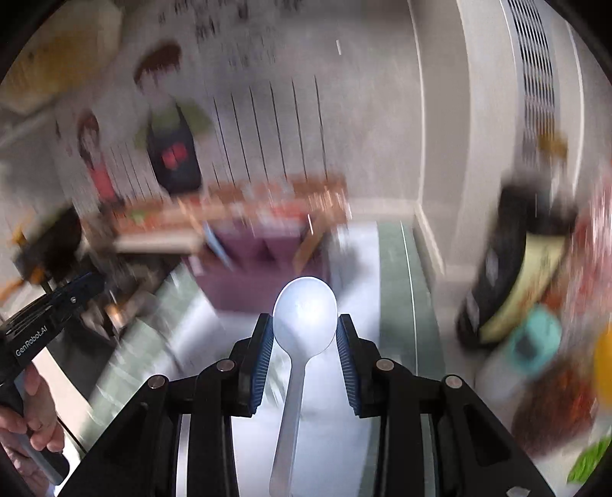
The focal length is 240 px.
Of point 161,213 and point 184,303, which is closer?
point 184,303

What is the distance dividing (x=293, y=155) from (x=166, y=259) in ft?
1.200

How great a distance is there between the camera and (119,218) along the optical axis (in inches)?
24.92

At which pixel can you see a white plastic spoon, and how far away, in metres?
[305, 325], 0.123 metres

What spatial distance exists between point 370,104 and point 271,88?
0.181 meters

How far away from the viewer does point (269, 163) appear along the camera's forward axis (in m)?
0.442

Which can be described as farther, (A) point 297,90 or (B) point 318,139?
(B) point 318,139

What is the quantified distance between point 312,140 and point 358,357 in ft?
1.338

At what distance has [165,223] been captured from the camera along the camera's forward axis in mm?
586

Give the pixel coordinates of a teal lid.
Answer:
[532, 344]

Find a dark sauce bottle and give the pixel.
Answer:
(513,268)

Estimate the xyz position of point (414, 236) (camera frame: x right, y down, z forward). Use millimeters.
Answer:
(205, -44, 407)

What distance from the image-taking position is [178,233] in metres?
0.585

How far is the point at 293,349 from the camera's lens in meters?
0.117

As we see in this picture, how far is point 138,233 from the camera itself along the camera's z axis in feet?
2.063

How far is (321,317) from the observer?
129mm

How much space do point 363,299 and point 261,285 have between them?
14.9 cm

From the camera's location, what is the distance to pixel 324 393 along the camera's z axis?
234mm

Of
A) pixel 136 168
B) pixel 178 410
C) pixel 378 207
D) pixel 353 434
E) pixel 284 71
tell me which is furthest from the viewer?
pixel 136 168

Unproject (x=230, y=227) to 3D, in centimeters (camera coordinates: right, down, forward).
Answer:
(-11.2, -4.9, 33.9)
